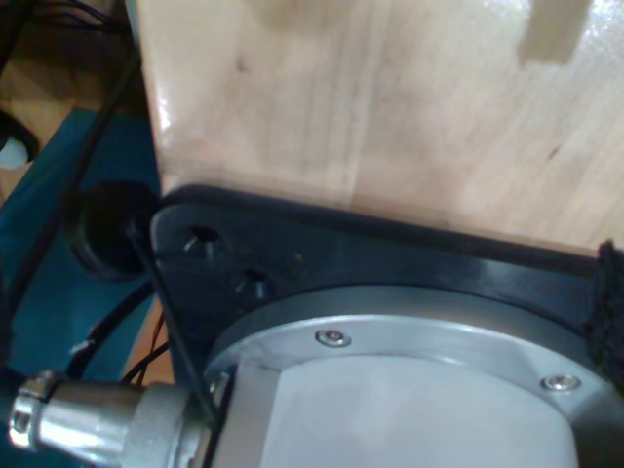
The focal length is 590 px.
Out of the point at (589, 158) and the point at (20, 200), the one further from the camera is the point at (20, 200).
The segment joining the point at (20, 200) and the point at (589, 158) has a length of 110 centimetres.
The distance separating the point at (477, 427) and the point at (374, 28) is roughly 9 centimetres.
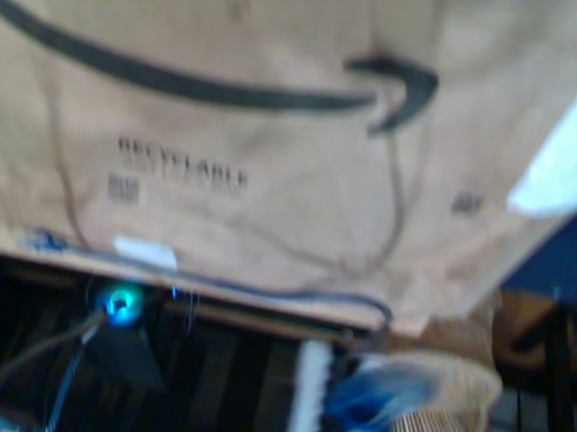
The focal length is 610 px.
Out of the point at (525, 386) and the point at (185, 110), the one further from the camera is the point at (525, 386).
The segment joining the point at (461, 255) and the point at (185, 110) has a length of 23 centimetres.
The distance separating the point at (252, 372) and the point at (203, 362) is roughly 22 centimetres.
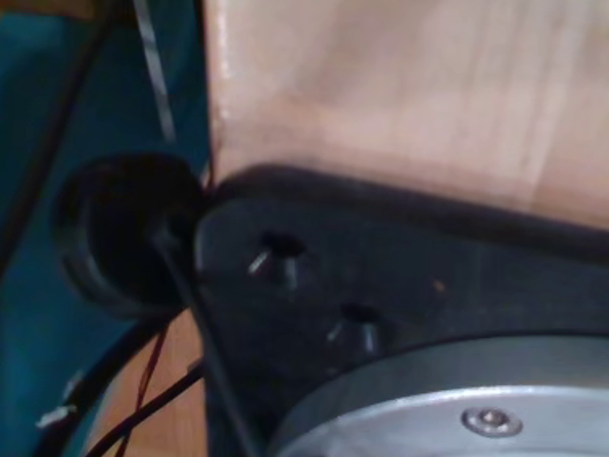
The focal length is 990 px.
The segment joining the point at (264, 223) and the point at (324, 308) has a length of 2 centimetres.
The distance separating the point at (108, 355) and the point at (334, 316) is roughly 9 centimetres.
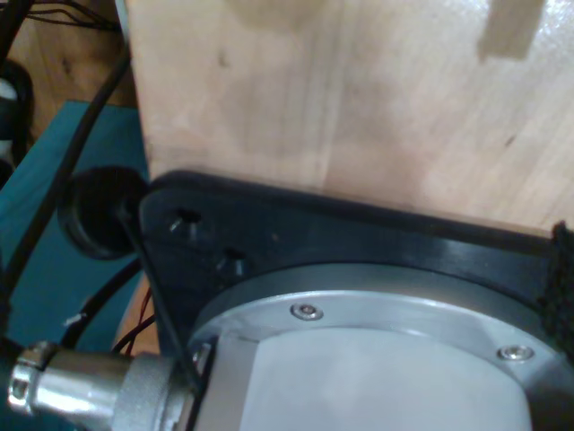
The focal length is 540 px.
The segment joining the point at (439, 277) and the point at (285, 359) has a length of 4 centimetres.
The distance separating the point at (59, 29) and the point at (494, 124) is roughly 116 centimetres.
